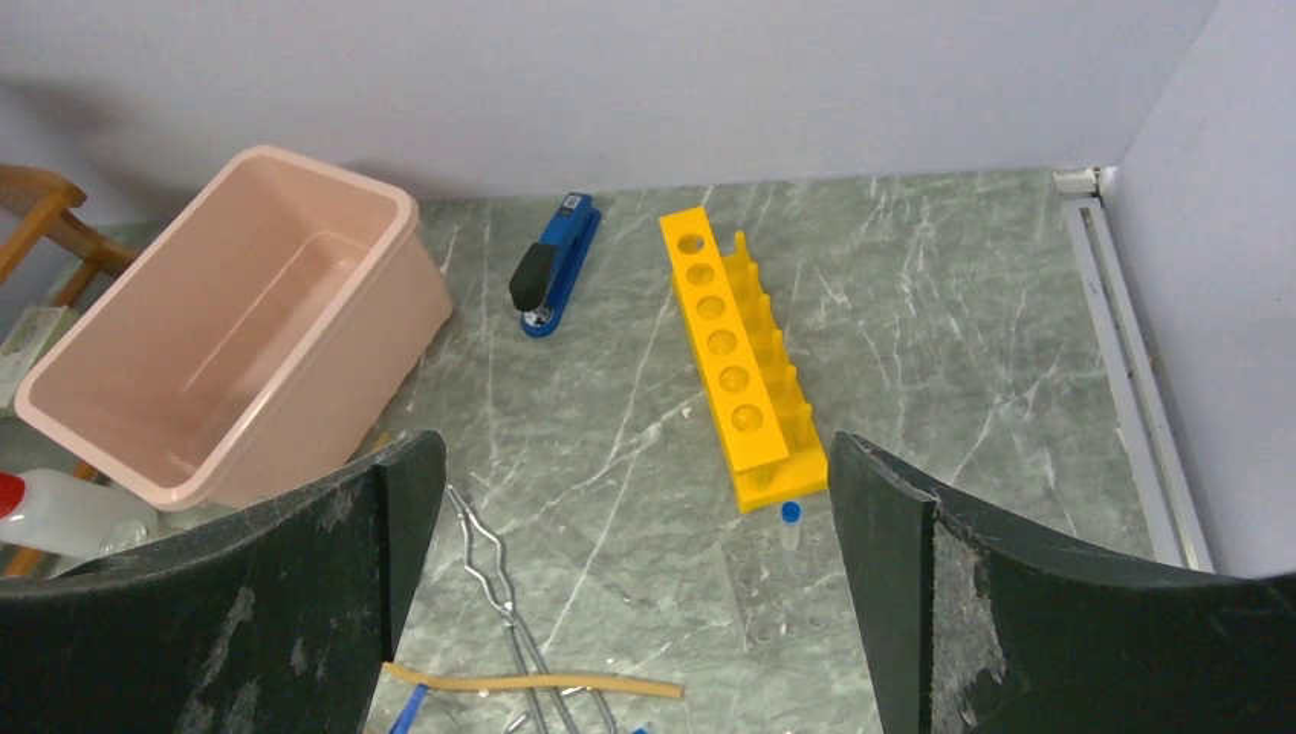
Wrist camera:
the yellow holed rack at column 763, row 416 real-world length (millimeters) = 243
the pink tub at column 213, row 386 - width (millimeters) = 288
larger camera distance the tan hose at column 609, row 684 or the pink tub at column 213, row 386 = pink tub
the white squeeze bottle at column 64, row 516 depth estimate (millimeters) = 521
